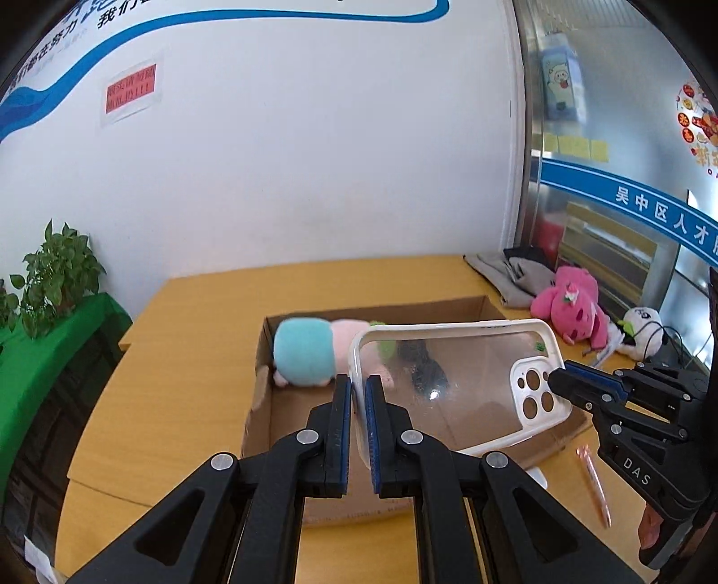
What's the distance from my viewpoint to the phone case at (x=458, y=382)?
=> 0.145 m
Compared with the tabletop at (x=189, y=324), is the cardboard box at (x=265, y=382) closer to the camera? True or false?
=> True
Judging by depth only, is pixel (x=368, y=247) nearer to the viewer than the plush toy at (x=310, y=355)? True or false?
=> False
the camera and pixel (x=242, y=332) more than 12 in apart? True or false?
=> True
